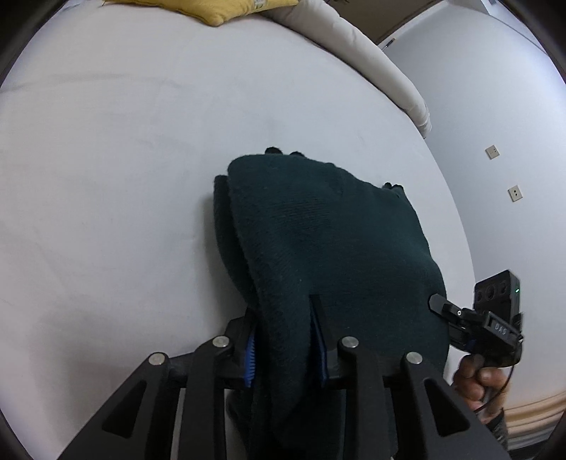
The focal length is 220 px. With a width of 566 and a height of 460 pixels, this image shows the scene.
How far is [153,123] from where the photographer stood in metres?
0.11

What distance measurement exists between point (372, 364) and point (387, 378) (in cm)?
1.1

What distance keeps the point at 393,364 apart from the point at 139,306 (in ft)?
0.35

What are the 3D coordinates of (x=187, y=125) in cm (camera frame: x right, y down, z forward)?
(-6.5, -8.0, 12.0)

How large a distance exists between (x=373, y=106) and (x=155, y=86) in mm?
480

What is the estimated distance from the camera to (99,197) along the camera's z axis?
0.08 metres

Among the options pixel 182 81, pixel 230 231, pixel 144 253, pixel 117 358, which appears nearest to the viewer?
pixel 117 358

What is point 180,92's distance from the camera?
125 mm

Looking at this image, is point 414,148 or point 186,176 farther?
point 414,148

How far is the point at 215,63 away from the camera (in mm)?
160

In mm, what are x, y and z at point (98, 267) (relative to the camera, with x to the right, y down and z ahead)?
(-82, 10, 70)

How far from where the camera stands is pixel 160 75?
0.12 metres

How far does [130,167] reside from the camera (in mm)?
91

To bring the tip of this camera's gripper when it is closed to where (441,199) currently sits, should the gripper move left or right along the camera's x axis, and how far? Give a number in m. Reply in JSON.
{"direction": "right", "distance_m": 0.422}

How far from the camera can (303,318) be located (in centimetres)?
9.7

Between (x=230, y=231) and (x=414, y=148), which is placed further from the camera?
(x=414, y=148)

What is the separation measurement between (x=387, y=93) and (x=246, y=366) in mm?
962

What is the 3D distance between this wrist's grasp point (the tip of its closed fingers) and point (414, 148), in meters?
0.57

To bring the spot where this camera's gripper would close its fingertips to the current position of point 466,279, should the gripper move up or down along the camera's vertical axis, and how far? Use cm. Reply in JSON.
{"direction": "down", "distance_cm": 5.6}

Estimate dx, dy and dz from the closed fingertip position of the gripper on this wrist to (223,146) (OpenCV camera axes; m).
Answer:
(-0.040, -0.100, 0.001)

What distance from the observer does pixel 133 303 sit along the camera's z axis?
76mm

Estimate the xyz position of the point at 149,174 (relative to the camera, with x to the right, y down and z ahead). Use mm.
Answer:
(-72, -37, 97)

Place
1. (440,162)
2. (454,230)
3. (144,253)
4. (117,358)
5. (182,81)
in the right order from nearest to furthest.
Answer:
(117,358), (144,253), (182,81), (454,230), (440,162)

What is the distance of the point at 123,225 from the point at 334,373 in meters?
0.11

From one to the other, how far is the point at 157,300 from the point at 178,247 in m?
0.03

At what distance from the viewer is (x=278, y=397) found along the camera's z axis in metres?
0.08
